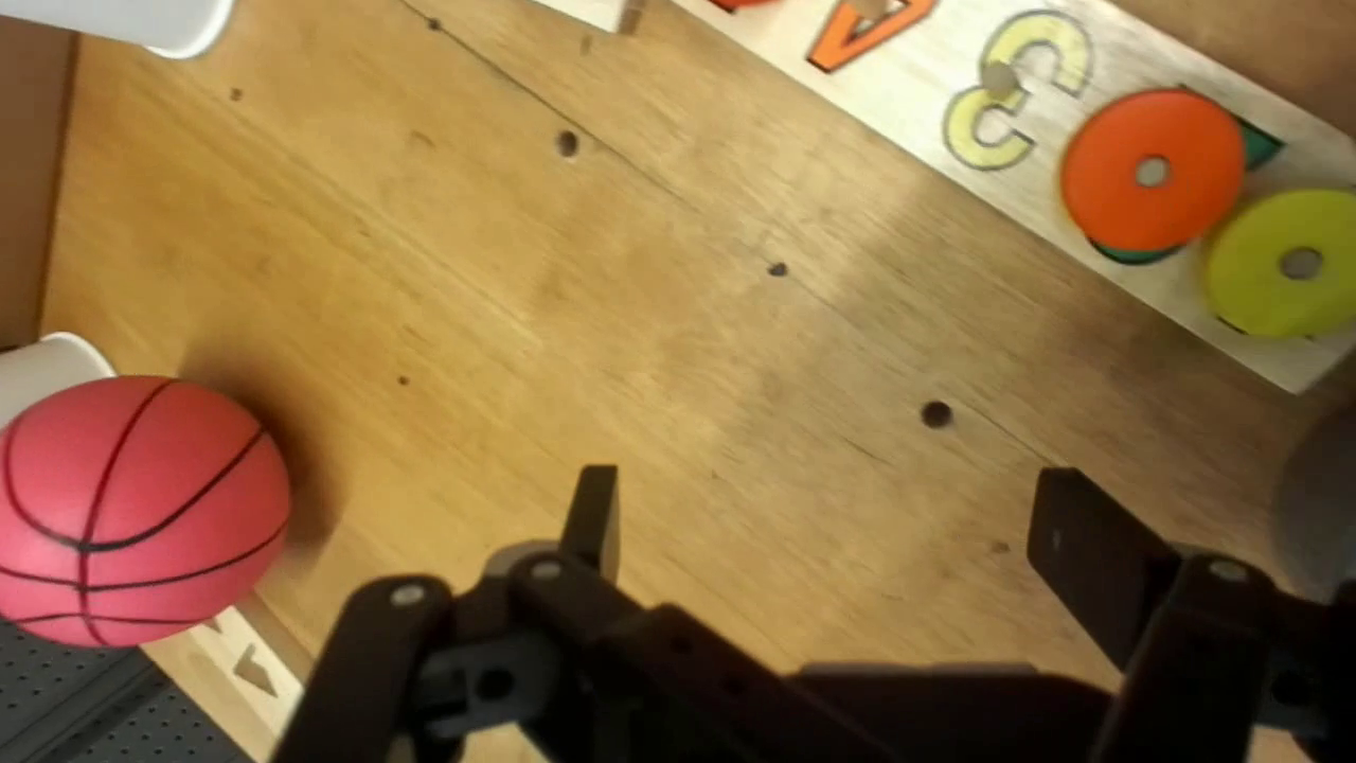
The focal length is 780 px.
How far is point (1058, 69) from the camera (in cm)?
20.3
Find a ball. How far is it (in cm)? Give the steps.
Pixel: (139, 508)
Edge pixels: (145, 376), (145, 643)
Apparent span = 643 - 376 = 267 px
Real span ~ 11.1 cm
Depth = focal length * real span / apparent span = 780 * 11.1 / 267 = 32.4 cm
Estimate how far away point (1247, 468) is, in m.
0.22
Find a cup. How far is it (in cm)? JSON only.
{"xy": [48, 367], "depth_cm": 40.6}
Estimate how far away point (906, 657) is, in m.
0.28
